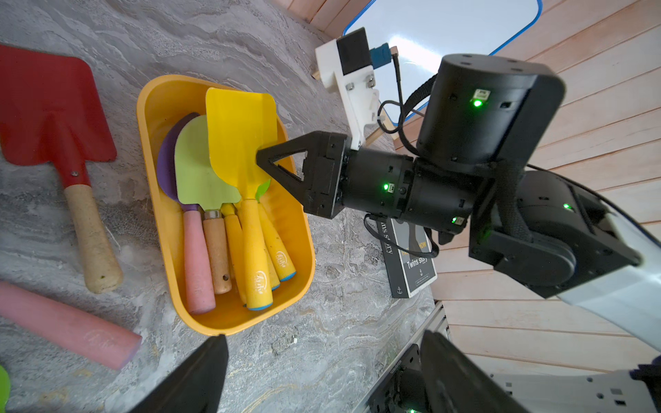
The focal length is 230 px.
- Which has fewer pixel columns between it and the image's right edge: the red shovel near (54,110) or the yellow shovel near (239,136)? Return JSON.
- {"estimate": "the yellow shovel"}
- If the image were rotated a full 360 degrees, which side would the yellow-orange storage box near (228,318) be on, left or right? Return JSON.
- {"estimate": "left"}
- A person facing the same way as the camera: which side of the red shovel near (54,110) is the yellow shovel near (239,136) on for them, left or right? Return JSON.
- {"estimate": "right"}
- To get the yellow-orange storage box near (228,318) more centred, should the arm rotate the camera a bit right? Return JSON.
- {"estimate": "no"}
